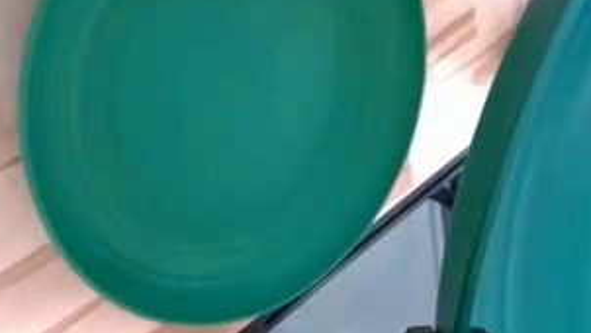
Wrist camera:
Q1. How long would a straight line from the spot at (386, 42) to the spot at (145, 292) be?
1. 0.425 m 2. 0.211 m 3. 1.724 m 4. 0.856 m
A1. 2

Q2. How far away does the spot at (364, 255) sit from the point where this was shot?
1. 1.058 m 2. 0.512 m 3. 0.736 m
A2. 2

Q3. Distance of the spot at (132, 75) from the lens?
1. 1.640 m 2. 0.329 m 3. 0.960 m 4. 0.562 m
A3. 2

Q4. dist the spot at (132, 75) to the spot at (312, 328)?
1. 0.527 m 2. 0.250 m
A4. 2

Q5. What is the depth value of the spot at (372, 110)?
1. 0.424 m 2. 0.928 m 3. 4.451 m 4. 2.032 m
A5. 1

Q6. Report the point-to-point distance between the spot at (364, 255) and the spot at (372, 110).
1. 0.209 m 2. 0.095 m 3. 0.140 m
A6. 3

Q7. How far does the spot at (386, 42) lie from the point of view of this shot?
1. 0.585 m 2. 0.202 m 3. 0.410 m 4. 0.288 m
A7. 3

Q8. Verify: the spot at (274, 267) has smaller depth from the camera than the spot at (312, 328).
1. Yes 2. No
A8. 1

